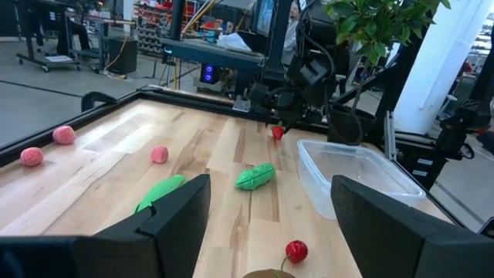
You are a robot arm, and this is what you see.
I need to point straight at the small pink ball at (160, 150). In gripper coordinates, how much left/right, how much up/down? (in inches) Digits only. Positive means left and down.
+6.6, +4.4
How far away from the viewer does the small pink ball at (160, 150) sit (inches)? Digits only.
17.4
